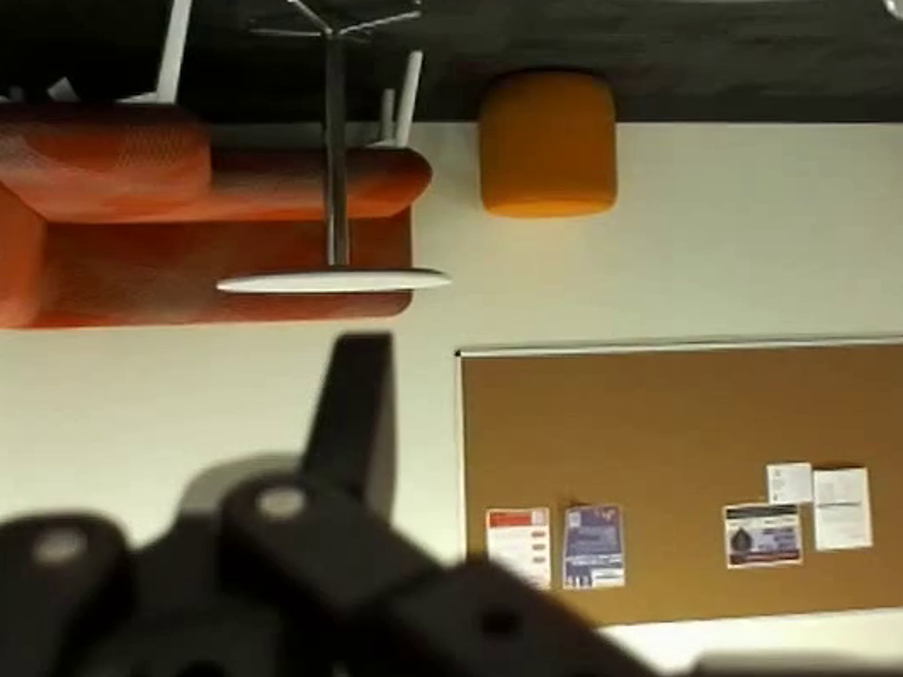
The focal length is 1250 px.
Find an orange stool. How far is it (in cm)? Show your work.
Position in the image: (546, 130)
Opposite edges: (480, 145), (615, 141)
Size in the image = √((615 - 480)² + (145 - 141)²) = 135 px
Physical size ≈ 46.1 cm
Depth = focal length · physical size / size in the image = 1250 · 46.1 / 135 = 426.9 cm
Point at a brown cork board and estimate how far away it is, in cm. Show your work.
Position in the image: (645, 431)
Opposite edges: (697, 346), (704, 618)
Size in the image = √((704 - 697)² + (618 - 346)²) = 272 px
Physical size ≈ 98.6 cm
Depth = focal length · physical size / size in the image = 1250 · 98.6 / 272 = 453.1 cm
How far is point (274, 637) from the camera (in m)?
0.111
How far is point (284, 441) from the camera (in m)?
4.305
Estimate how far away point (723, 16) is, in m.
3.536
